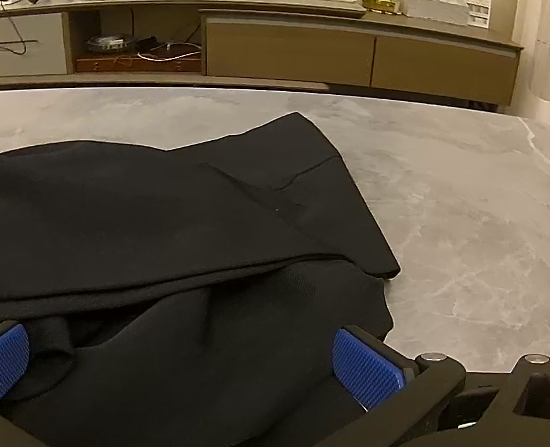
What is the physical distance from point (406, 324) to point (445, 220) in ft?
0.383

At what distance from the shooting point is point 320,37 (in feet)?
4.815

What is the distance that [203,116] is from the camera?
45.9 centimetres

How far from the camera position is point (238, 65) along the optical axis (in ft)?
4.976

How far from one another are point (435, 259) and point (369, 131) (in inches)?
7.75

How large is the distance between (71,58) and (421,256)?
157.0 centimetres

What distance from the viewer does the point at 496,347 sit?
0.233 meters

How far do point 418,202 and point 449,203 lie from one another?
0.093ft

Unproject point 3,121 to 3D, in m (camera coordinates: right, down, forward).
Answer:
(-0.290, -0.112, 0.442)

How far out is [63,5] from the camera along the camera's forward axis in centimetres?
138.2

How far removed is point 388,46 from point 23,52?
1.286 metres

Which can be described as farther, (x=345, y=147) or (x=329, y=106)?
(x=329, y=106)

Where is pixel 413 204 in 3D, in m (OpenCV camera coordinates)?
(0.105, -0.014, 0.345)

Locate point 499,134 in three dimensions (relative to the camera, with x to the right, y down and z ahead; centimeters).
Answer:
(26.6, -9.9, 50.0)

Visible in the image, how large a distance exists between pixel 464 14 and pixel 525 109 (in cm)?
43.0

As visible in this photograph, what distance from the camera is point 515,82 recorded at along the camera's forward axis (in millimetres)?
1580

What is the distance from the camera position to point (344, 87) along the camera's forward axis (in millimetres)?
1573

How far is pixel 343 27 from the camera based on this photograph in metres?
1.453

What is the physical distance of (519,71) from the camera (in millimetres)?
1561
